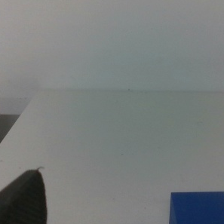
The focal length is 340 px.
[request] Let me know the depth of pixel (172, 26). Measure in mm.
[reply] 575 millimeters from the camera.
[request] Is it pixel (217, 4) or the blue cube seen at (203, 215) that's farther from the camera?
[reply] That's pixel (217, 4).
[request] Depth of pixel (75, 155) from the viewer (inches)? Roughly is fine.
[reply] I'd estimate 18 inches.
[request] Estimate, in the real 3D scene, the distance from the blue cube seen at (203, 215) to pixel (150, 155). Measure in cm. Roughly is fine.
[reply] Roughly 17 centimeters in a straight line.
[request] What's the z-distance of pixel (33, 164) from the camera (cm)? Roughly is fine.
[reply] It's roughly 45 centimeters from the lens.
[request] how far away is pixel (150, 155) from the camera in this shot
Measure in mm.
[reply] Approximately 455 millimeters.
